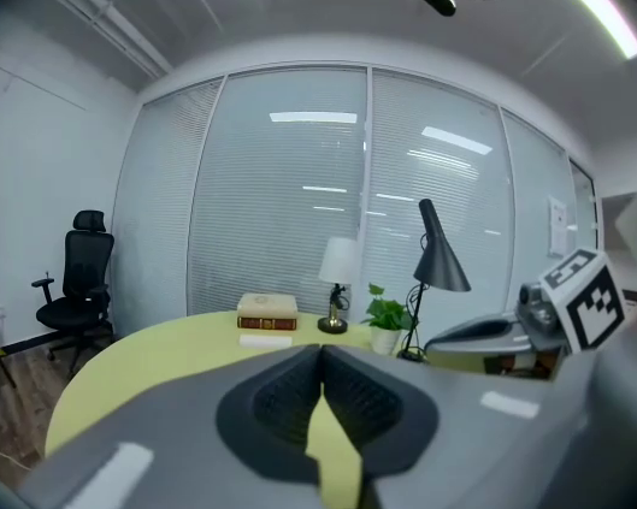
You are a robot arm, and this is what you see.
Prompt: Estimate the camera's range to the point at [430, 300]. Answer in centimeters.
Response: 95.0

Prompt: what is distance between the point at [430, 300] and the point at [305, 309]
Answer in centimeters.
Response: 73.3

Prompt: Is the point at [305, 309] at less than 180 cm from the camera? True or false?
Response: True.

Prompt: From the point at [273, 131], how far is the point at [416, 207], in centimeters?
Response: 99.5

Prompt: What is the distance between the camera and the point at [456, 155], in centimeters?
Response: 92.2

